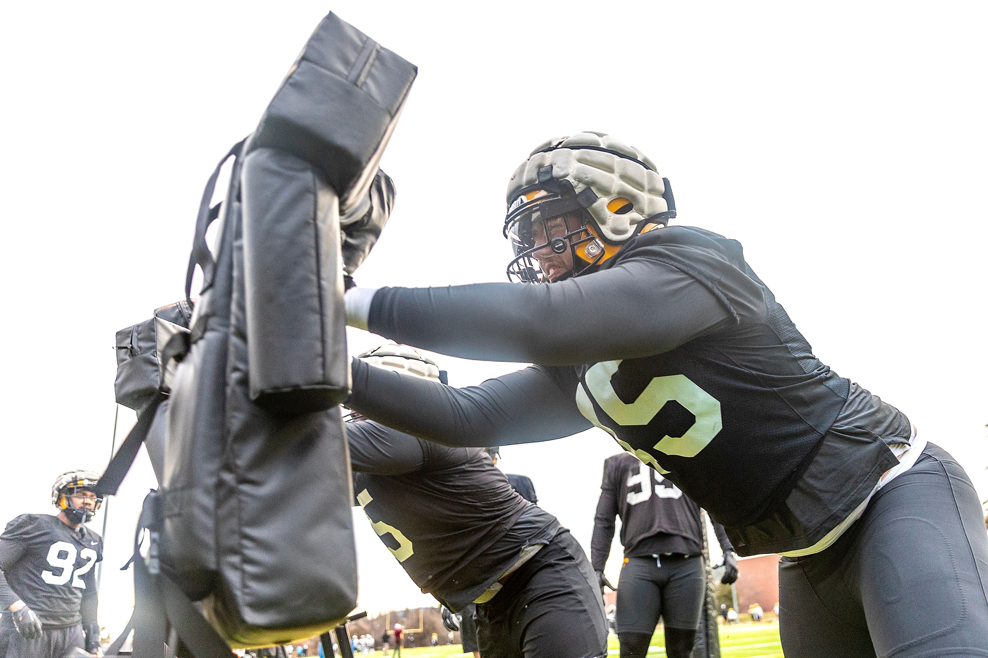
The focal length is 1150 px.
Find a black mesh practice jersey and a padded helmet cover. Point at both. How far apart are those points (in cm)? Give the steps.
Black mesh practice jersey: pixel (652, 384), depth ≈ 220.9 cm
Padded helmet cover: pixel (598, 178), depth ≈ 247.4 cm
Offset across the image ≈ 43.8 cm
Depth offset = 247.4 − 220.9 = 26.5 cm
Distance = √(offset across the image² + depth offset²) = √(43.8² + 26.5²) = 51.2 cm
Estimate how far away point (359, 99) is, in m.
1.751
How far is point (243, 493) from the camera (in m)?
1.613
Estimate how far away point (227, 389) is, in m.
1.653
